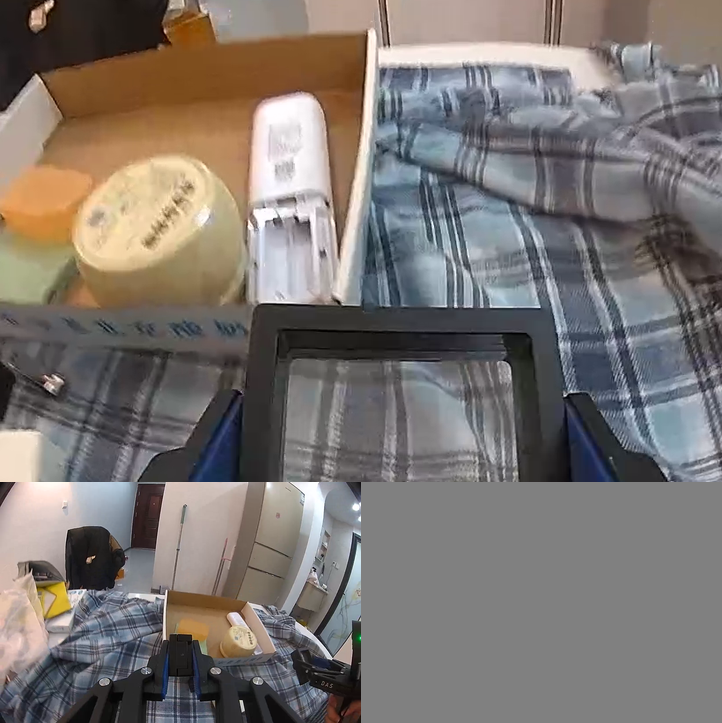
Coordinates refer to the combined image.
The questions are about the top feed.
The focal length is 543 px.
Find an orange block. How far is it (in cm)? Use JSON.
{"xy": [45, 201], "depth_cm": 24.0}
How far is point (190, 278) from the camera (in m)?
0.191
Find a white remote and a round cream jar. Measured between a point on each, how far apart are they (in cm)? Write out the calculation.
White remote: pixel (292, 199), depth ≈ 24.1 cm
Round cream jar: pixel (159, 230), depth ≈ 19.0 cm
Gap across the image ≈ 4.5 cm
Depth gap = 24.1 - 19.0 = 5.1 cm
Straight-line distance = √(gap across the image² + depth gap²) = √(4.5² + 5.1²) = 6.8 cm
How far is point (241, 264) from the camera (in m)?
0.219
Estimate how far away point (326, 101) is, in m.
0.304
